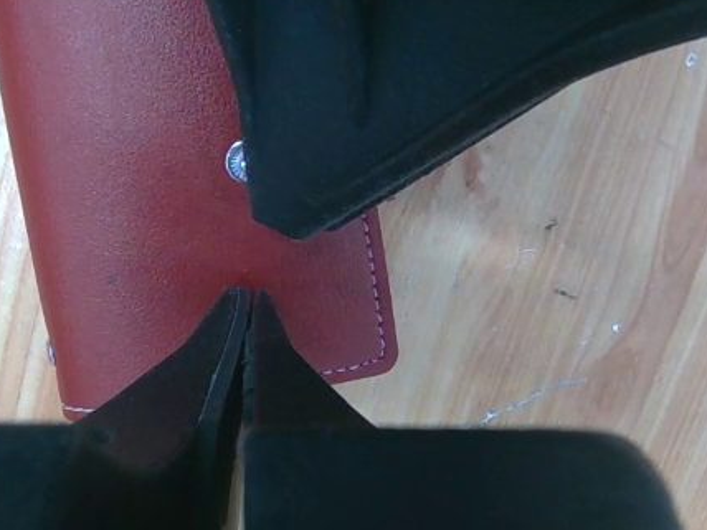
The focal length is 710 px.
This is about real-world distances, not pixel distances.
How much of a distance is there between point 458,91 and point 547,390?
4.91 inches

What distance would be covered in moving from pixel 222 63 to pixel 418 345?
8.7 cm

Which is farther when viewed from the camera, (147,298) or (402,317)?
(402,317)

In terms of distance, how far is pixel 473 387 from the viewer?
19.1 cm

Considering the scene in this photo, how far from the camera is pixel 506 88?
0.271ft

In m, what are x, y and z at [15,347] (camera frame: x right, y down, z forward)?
(-0.082, 0.020, 0.166)

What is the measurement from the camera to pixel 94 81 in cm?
13.5

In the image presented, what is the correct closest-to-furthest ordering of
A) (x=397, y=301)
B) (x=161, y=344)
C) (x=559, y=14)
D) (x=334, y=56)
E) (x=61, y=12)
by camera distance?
(x=559, y=14), (x=334, y=56), (x=61, y=12), (x=161, y=344), (x=397, y=301)

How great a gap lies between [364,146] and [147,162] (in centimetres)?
5.7

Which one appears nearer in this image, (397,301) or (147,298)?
(147,298)

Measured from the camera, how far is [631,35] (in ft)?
0.225

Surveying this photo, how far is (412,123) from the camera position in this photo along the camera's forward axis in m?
0.097

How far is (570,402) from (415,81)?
12.9 centimetres

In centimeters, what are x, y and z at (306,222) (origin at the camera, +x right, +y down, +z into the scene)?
(-0.8, -0.8, 12.2)

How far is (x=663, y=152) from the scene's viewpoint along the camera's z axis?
184mm

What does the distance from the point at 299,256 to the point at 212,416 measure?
0.239ft

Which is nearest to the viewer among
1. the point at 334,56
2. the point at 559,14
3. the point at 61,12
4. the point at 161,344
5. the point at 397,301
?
the point at 559,14

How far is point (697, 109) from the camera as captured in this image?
0.600 feet

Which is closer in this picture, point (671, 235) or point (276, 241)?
point (276, 241)

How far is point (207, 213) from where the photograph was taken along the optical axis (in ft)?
0.478

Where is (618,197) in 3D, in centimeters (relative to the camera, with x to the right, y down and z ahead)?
(6.5, -1.7, 18.5)

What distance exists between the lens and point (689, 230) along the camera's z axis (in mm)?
191
